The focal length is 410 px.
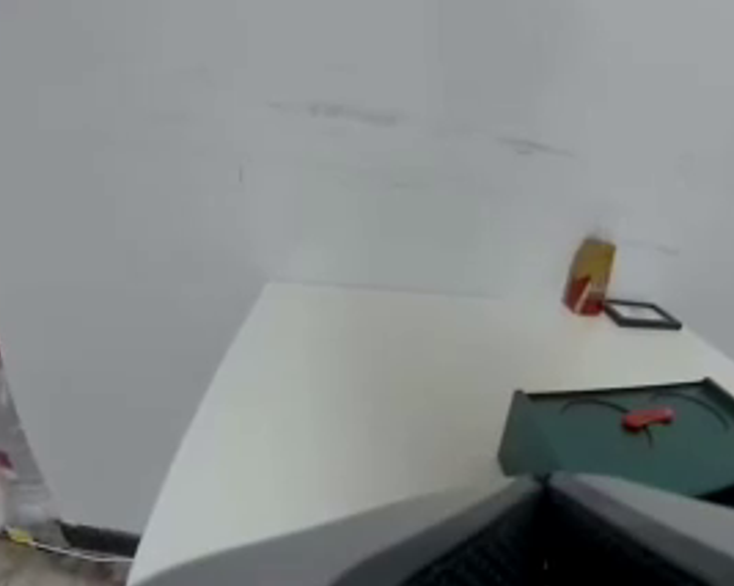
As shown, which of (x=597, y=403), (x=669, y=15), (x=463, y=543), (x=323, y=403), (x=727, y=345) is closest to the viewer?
(x=463, y=543)

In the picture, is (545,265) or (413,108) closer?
(413,108)

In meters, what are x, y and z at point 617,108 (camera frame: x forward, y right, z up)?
(0.605, 0.423, 0.340)

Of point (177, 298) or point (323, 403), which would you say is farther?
point (177, 298)

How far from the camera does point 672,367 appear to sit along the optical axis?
519mm

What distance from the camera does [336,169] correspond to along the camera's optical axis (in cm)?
66.3

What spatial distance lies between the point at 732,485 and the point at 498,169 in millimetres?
576

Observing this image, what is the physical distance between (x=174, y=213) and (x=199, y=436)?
1.405ft

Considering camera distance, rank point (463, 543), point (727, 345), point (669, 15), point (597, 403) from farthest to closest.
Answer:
point (727, 345) > point (669, 15) > point (597, 403) > point (463, 543)

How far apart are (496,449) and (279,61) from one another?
0.605m

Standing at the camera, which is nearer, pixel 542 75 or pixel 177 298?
pixel 542 75

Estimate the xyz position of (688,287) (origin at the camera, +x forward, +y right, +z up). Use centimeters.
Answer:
(73.6, 70.6, 0.9)

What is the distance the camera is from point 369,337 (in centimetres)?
57.4

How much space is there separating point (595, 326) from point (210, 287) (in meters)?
0.666

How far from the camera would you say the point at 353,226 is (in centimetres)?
69.7

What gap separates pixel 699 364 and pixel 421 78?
0.658 m

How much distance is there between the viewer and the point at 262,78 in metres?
0.614

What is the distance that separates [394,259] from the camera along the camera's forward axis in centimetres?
71.7

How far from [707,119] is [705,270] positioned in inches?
13.82

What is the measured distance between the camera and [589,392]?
0.335 metres

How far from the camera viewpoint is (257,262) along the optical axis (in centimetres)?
71.8

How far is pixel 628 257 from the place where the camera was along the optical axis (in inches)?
27.93

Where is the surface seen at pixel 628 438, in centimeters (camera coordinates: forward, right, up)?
(27.9, 20.2, -12.4)
